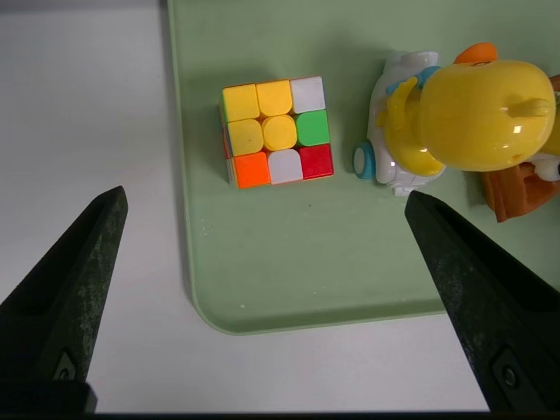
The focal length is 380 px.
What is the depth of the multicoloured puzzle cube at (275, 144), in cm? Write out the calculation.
Real size ≈ 5.5 cm
Opposite edges: (268, 82), (281, 183)
Size in pixels = √((281 − 268)² + (183 − 82)²) = 102 px
Distance from the camera = focal length × real size / size in pixels = 380 × 5.5 / 102 = 20.5 cm
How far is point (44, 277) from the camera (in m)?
0.084
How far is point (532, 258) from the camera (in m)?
0.293
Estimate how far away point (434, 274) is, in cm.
10.6
